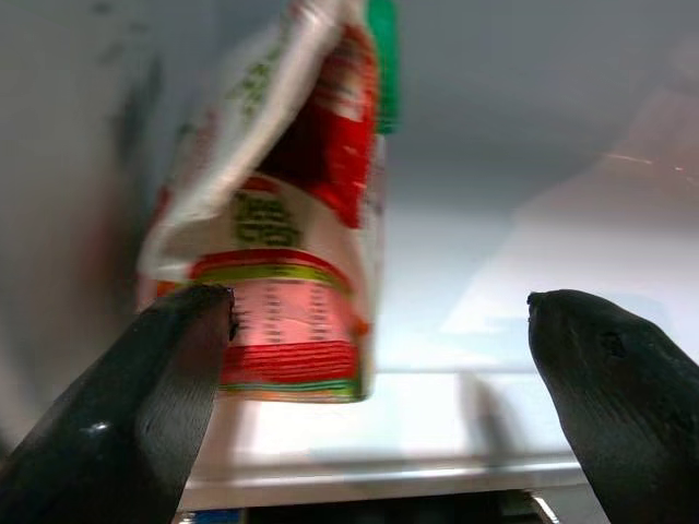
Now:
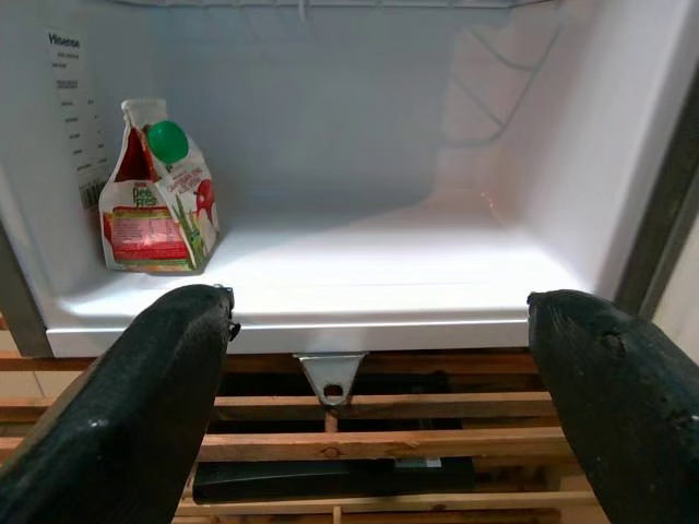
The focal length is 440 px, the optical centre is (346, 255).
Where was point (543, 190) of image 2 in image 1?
out of view
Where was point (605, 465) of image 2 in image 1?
on the gripper
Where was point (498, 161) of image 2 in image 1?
out of view
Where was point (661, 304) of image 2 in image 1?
out of view
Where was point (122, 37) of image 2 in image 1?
out of view
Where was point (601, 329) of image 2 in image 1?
on the gripper
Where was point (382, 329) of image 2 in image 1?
out of view
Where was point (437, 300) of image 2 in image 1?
out of view
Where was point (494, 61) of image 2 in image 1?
out of view
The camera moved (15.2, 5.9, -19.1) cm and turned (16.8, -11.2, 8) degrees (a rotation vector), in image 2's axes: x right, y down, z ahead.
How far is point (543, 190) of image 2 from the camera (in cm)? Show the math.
In image 1: out of view, so can't triangulate
Estimated depth ≈ 34.9 cm
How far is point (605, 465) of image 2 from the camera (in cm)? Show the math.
In image 1: it moves with the camera, so can't triangulate
Estimated depth ≈ 7.3 cm
